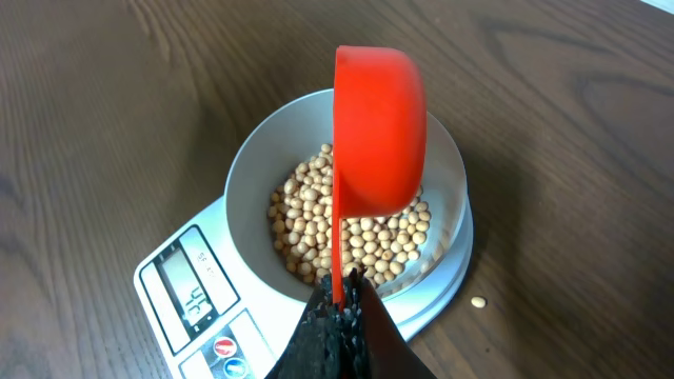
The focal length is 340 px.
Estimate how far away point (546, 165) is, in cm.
24.2
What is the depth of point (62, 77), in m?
0.38
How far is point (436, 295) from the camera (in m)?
0.18
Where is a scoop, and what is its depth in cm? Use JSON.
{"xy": [378, 131], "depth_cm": 10.0}
